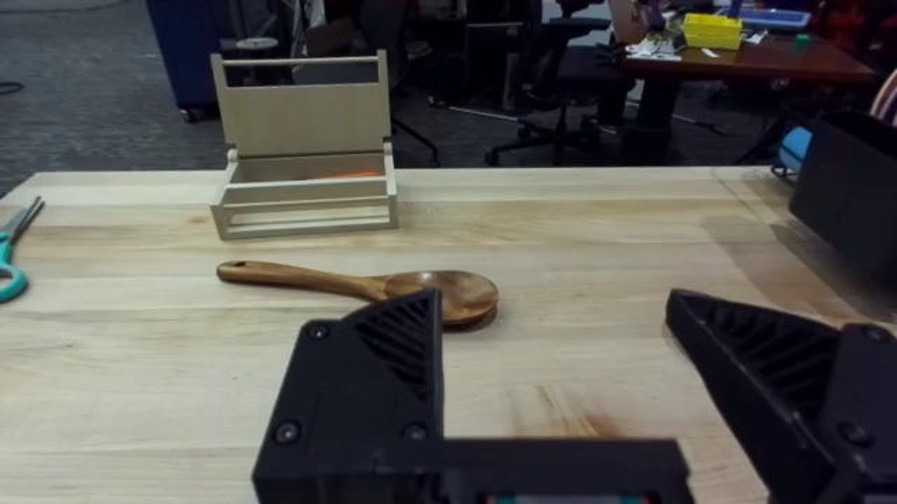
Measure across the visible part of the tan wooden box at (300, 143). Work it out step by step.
Actual span ≈ 17.5 cm
Endpoints: (238, 146), (389, 140)
Span in pixels = √((389 − 238)² + (146 − 140)²) = 151 px
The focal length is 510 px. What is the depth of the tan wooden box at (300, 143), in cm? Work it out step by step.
Distance from the camera = focal length × actual span / span in pixels = 510 × 17.5 / 151 = 59.1 cm
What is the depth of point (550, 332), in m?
0.41
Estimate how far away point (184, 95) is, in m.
2.89
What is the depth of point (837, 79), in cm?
159.3
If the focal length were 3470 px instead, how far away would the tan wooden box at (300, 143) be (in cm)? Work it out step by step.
Distance from the camera = focal length × actual span / span in pixels = 3470 × 17.5 / 151 = 402.2 cm
